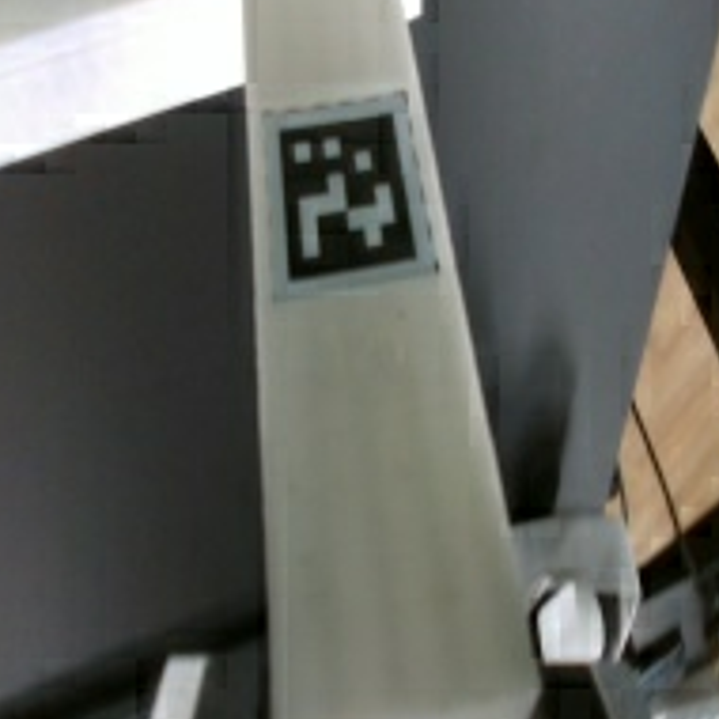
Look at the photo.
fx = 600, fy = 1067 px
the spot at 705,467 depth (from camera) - 215.1 centimeters
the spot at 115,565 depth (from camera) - 39.7 centimeters
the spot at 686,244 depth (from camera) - 90.0 centimeters
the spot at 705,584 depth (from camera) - 65.2 centimeters
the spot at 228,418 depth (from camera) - 35.8 centimeters
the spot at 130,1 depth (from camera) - 20.8 centimeters
